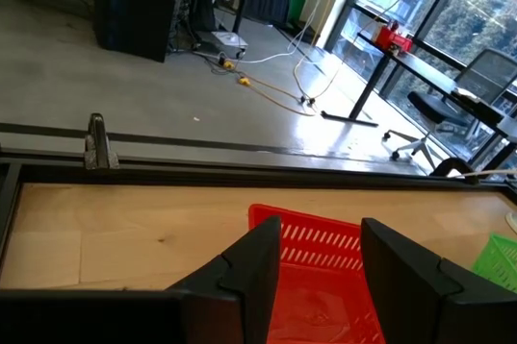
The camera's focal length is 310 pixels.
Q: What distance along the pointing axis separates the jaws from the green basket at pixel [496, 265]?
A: 0.218 metres
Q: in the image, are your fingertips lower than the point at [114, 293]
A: no
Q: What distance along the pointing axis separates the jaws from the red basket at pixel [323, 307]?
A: 0.122 metres
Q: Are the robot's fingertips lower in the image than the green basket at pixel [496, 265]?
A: no
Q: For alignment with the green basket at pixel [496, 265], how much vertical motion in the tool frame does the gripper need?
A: down by 0.174 metres
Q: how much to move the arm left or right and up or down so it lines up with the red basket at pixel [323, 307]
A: right by 0.018 metres, down by 0.148 metres
